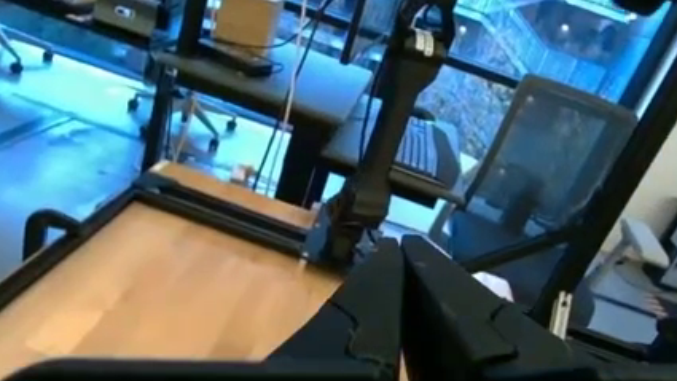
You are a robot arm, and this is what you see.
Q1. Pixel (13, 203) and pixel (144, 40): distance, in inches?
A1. Best guess: 40.7 in.

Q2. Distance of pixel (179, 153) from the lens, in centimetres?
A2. Roughly 319.9 cm from the viewpoint.

